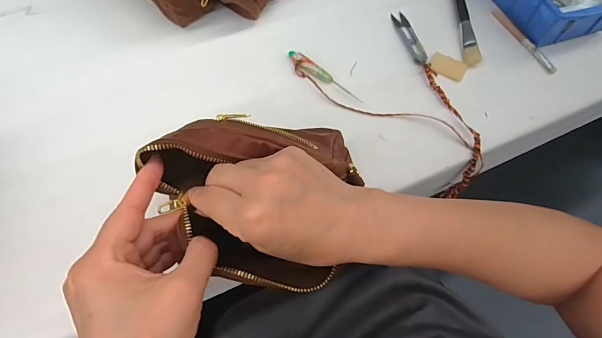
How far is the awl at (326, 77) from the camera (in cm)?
43.2
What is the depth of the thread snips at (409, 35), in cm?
47.8
